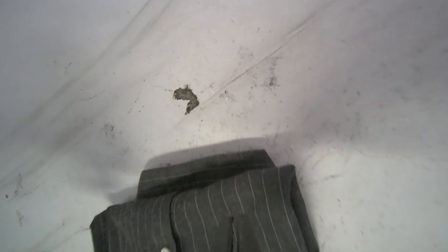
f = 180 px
In the direction the gripper is pointing, how far off is the cloth @ (198, 194), in centimetres?
Answer: 4.6 cm from the fingertips.
sideways offset the cloth @ (198, 194) vs gripper
Report lengths in centimetres.
Answer: Something like 2.8 cm left.
